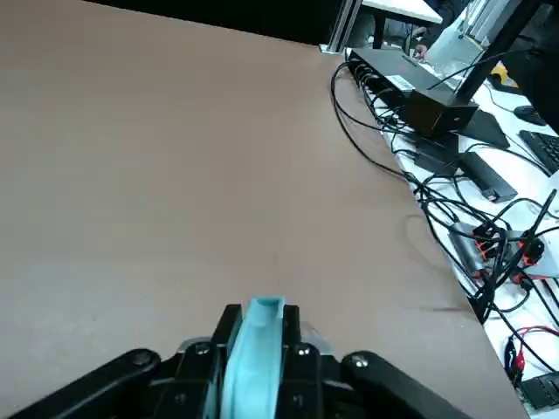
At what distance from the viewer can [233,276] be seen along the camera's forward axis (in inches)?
17.31

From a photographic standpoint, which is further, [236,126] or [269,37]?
[269,37]

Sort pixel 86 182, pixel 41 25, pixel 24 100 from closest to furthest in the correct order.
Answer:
pixel 86 182 < pixel 24 100 < pixel 41 25

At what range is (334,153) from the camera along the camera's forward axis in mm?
681

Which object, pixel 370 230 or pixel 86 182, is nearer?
pixel 86 182

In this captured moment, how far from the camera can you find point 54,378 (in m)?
0.319

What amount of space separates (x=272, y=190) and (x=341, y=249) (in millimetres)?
149

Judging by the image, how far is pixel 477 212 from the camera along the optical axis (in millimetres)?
646

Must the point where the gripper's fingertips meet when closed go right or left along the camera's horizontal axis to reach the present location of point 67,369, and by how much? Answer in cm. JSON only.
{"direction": "left", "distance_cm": 19.9}

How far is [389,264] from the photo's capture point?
0.522 meters

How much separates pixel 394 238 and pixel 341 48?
0.718m

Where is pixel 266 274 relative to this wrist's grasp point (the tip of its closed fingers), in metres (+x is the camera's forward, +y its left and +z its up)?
(0.298, 0.011, -0.030)

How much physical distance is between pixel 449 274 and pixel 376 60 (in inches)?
26.04

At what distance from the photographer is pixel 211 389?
0.099 metres

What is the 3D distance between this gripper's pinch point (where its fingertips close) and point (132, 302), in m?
0.284

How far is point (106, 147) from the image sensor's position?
53.6 cm

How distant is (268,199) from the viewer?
1.799 ft

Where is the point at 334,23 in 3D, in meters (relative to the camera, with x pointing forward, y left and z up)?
(0.980, -0.157, 0.558)

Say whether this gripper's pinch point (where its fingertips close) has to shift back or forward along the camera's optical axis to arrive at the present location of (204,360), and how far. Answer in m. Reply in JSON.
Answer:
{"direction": "back", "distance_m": 0.052}

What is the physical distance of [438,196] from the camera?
670mm

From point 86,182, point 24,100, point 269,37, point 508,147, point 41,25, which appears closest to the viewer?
point 86,182

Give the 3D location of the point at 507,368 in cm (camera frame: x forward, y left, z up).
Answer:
(45.5, -30.7, -20.9)

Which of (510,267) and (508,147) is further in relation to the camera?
(508,147)

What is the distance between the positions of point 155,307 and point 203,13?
90.9 cm

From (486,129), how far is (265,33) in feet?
2.316

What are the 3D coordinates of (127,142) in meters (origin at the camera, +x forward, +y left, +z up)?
(0.554, 0.253, 0.118)

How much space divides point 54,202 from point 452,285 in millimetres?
588
